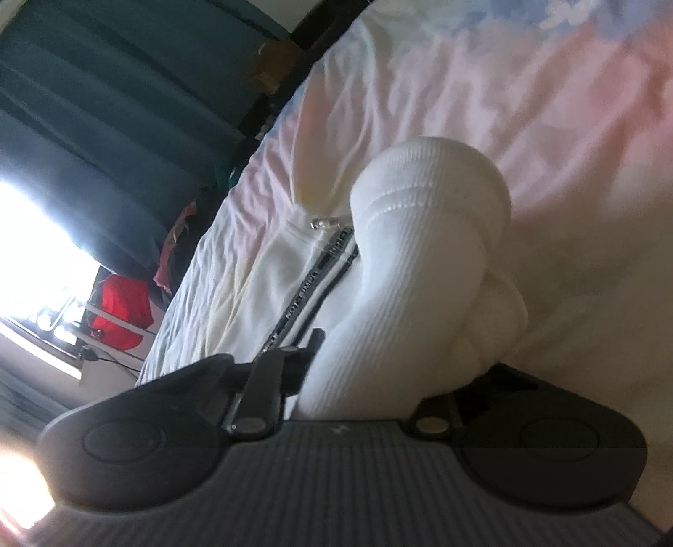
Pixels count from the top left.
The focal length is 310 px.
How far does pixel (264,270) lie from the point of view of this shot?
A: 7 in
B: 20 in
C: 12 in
C
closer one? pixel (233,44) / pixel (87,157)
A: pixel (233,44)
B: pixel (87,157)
B
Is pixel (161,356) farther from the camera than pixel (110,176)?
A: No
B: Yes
A
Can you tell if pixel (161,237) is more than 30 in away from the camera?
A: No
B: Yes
B
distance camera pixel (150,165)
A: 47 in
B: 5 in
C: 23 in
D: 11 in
A
